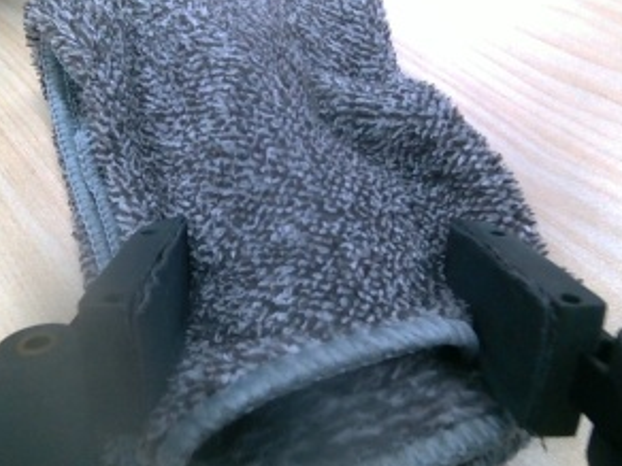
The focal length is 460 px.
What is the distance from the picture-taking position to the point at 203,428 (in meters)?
0.069

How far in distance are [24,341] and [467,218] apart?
8.3cm

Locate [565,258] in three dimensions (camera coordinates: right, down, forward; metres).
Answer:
(0.065, 0.006, 0.123)

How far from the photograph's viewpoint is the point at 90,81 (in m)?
0.107

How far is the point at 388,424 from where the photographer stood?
0.251ft

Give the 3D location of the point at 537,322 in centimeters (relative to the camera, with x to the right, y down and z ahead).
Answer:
(3.2, 1.3, 6.9)

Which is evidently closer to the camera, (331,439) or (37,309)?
(331,439)

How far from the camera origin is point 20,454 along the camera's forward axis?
0.144ft

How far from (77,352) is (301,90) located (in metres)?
0.085

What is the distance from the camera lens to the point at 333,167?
10.2cm

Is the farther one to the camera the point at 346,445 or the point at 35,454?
the point at 346,445

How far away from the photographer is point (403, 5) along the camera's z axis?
17.5cm

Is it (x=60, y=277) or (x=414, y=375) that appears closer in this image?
(x=414, y=375)

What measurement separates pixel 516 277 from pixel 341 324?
2.8 centimetres

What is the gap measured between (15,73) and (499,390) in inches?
6.68

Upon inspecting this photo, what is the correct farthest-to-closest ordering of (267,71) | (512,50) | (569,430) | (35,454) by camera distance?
(512,50) > (267,71) > (569,430) > (35,454)

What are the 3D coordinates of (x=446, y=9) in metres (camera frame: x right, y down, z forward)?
(0.050, -0.083, 0.174)

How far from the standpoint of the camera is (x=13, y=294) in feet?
0.360

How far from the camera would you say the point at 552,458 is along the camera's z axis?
86mm

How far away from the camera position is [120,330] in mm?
61

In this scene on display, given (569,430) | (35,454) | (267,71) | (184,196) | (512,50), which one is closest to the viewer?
(35,454)

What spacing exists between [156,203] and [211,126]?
0.022m
